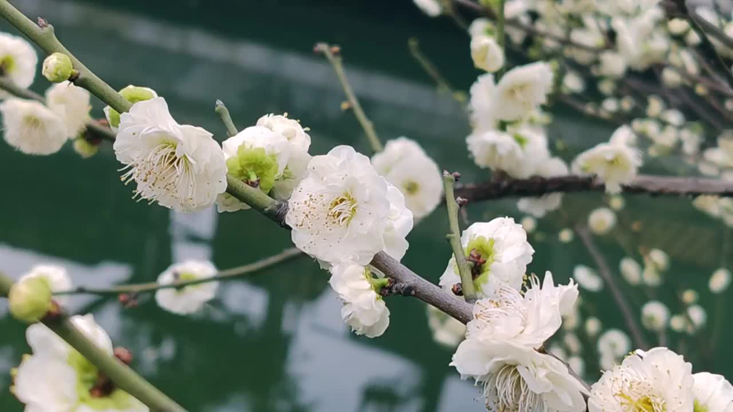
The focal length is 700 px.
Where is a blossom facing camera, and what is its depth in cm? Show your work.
Position in the image: (345, 210)
Endpoints: (300, 182), (405, 245)
Apparent size = sqrt((405 - 300)**2 + (245 - 182)**2) = 122 px
True size ~ 2.7 cm
Distance from the camera = focal length * true size / apparent size = 700 * 2.7 / 122 = 15.5 cm
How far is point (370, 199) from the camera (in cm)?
15.2
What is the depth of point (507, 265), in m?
0.17
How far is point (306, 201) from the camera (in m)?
0.15
